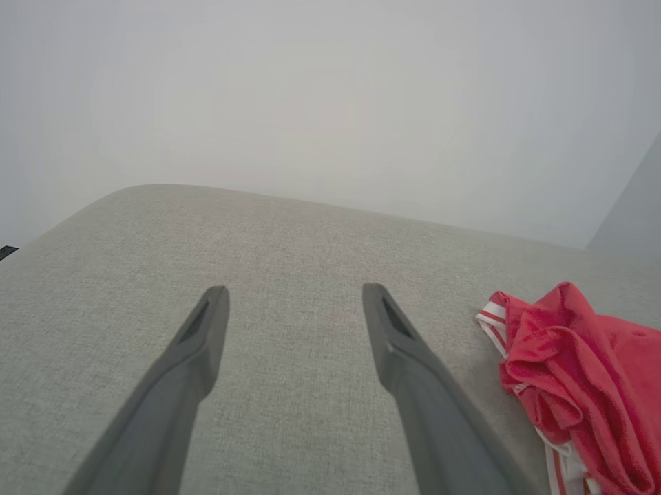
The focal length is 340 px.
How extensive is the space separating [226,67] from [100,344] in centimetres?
54.4

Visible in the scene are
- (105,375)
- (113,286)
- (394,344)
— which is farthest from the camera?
(113,286)

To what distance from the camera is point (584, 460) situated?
167 mm

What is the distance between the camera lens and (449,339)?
274 mm

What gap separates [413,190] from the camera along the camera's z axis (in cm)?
70.1

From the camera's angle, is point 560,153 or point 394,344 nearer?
point 394,344

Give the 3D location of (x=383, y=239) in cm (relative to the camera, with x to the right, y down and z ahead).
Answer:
(6.2, -0.9, 40.5)

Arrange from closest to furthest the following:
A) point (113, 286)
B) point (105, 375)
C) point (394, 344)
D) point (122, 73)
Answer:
1. point (394, 344)
2. point (105, 375)
3. point (113, 286)
4. point (122, 73)

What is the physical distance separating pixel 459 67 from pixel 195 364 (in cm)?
66.1

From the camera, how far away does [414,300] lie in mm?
307

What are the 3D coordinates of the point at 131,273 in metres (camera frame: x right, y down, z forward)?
(-0.180, 0.023, 0.290)

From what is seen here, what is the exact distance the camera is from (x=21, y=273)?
280 millimetres

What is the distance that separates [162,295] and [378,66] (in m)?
0.526

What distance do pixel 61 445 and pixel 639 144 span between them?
2.981ft

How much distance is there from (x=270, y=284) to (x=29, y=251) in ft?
0.839

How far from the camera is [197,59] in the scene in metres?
0.591

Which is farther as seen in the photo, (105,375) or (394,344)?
(105,375)

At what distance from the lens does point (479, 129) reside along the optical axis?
2.099 ft

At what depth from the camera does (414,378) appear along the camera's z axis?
7.1 cm

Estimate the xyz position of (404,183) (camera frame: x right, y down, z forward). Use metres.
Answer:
(0.148, -0.127, 0.694)

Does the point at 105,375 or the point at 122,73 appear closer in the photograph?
the point at 105,375

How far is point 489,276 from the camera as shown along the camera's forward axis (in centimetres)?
36.5

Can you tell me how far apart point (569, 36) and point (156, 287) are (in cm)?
71.3
